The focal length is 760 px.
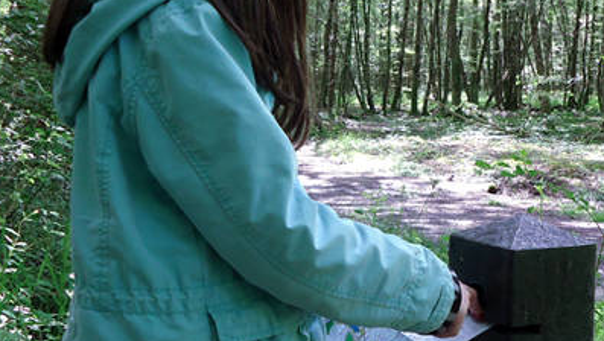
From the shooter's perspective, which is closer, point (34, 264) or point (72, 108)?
point (72, 108)

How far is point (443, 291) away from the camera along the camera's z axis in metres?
1.14

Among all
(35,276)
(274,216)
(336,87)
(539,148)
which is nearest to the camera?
(274,216)

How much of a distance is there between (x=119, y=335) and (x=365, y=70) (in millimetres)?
24830

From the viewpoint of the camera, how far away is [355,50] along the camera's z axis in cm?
2939

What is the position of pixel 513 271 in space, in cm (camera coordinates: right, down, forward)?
(36, 17, 126)

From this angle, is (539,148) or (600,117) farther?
(600,117)

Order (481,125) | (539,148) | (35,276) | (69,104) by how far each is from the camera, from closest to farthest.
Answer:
1. (69,104)
2. (35,276)
3. (539,148)
4. (481,125)

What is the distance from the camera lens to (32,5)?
174 inches

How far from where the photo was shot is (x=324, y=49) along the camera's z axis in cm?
2098

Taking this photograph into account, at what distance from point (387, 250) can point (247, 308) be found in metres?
0.21

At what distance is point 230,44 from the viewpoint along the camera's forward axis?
3.49 ft

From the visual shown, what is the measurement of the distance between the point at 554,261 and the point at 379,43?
30787 mm

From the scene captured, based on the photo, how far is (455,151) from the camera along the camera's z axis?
13.9 metres

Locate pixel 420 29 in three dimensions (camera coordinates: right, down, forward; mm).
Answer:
(3676, -4347, 23151)

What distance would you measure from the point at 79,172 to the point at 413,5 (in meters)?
28.0

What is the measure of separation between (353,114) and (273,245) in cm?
2140

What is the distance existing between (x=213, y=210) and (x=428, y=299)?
35cm

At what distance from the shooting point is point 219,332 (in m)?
1.05

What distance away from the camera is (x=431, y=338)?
1307 mm

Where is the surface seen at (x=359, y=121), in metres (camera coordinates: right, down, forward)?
(1.60, -1.35, 20.67)

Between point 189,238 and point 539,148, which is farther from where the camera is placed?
point 539,148

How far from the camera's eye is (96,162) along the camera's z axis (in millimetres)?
1110
